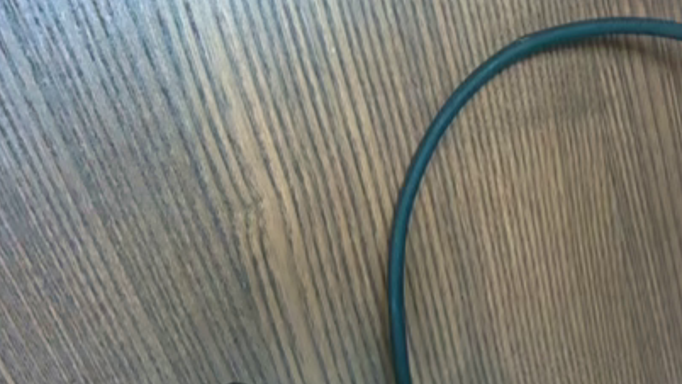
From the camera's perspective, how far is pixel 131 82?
0.126 meters

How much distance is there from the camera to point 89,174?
0.418ft

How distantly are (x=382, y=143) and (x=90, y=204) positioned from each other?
0.067 meters

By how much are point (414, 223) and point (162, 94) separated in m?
0.066

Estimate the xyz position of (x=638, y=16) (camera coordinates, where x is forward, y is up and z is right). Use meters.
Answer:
(0.142, 0.048, 0.080)

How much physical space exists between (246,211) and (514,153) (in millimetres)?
70

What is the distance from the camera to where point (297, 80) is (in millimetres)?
131

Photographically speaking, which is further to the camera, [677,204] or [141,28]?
[677,204]

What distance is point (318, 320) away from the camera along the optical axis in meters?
0.139

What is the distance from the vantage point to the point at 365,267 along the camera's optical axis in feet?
0.457

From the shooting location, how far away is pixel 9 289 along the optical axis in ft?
0.420

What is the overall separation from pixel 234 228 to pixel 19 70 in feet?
0.177

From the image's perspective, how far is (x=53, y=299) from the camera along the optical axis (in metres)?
0.129

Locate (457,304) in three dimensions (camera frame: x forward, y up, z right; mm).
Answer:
(145, -30, 31)

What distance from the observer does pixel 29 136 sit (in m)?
0.125

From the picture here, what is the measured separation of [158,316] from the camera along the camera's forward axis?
0.437 ft

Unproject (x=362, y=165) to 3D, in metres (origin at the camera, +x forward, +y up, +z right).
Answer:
(0.136, 0.006, 0.006)

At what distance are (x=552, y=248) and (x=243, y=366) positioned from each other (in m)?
0.087

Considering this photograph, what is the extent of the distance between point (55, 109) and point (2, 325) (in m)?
0.049

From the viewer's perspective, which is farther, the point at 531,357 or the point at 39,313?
the point at 531,357

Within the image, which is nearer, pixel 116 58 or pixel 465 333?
pixel 116 58
